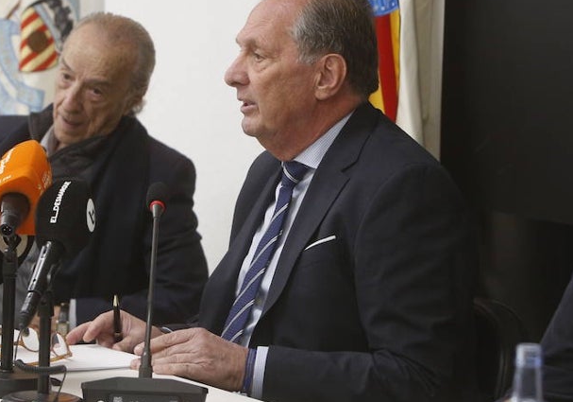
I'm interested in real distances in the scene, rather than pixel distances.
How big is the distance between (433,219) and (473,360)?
0.29m

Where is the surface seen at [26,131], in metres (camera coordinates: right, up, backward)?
(-0.70, 0.19, -3.99)

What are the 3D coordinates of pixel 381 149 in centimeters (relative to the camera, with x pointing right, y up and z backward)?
(19, 10, -293)

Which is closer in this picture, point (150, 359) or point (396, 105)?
point (150, 359)

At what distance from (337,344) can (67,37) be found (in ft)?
5.31

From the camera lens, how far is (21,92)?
4.45 m

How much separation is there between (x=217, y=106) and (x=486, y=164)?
824mm

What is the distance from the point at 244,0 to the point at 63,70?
54 centimetres

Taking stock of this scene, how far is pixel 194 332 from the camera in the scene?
8.89 ft

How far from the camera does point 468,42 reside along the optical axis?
3717 millimetres

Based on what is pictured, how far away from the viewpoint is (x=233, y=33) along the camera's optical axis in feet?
13.3

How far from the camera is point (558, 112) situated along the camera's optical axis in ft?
11.5

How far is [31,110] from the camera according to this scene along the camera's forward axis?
4.44 meters

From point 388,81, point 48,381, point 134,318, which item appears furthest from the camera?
point 388,81

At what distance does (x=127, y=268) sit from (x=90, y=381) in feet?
4.36

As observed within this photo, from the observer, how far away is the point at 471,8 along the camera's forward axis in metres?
3.71

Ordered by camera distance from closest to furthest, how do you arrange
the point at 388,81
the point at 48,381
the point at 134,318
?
the point at 48,381
the point at 134,318
the point at 388,81

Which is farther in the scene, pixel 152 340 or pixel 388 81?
pixel 388 81

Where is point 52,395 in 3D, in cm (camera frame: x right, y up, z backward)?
(-38, -32, -242)

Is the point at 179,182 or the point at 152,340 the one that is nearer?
the point at 152,340

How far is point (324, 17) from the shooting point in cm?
304

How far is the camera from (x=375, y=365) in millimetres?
2723

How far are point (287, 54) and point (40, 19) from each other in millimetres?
1596
